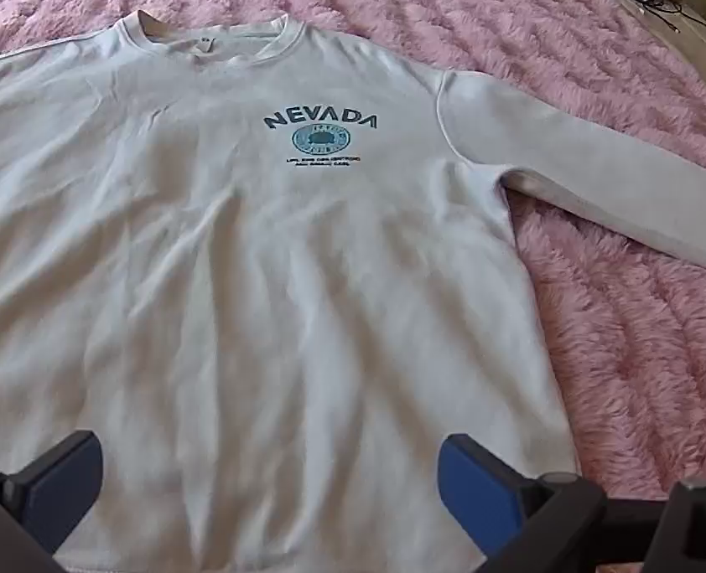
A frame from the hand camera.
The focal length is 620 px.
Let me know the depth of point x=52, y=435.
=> That's 0.292 metres.
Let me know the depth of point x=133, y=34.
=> That's 0.601 metres.
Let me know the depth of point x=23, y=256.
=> That's 0.375 metres.
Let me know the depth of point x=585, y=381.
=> That's 0.357 metres.
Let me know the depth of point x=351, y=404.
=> That's 0.333 metres.
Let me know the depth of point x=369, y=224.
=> That's 0.443 metres.
